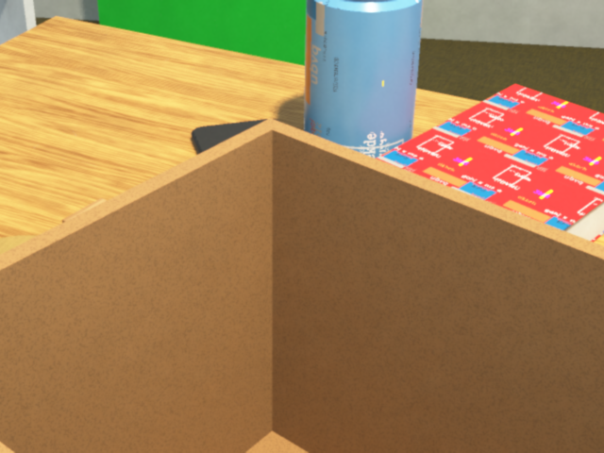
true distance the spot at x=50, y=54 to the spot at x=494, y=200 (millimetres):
460
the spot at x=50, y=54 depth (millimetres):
928
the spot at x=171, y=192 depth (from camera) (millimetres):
393
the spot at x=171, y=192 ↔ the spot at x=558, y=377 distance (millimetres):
160
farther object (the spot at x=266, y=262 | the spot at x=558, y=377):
spot at x=266, y=262
